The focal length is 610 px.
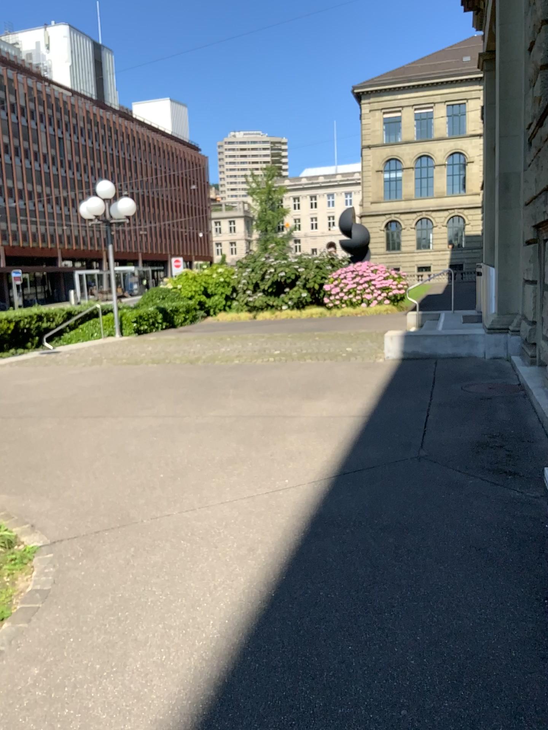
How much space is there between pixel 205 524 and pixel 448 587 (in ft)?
4.87

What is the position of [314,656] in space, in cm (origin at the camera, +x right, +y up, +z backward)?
(16, -118, -241)

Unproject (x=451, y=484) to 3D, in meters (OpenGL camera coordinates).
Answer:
(1.18, -0.85, -4.06)

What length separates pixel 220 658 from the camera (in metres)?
2.43

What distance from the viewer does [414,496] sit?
154 inches

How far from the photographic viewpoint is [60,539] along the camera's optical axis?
353cm

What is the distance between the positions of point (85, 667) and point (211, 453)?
2.63 m

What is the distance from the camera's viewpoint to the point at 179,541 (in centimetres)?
347

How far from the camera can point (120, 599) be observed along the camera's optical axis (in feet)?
9.50

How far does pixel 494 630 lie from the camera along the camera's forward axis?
98.8 inches

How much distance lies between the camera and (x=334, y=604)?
276 cm

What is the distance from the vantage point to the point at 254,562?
320 cm

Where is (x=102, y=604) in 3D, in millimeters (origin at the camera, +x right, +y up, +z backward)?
(-791, -1152, -2848)

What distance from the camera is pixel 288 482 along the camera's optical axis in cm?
433

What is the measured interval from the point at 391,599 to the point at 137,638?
1129 millimetres

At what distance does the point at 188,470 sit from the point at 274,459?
682mm
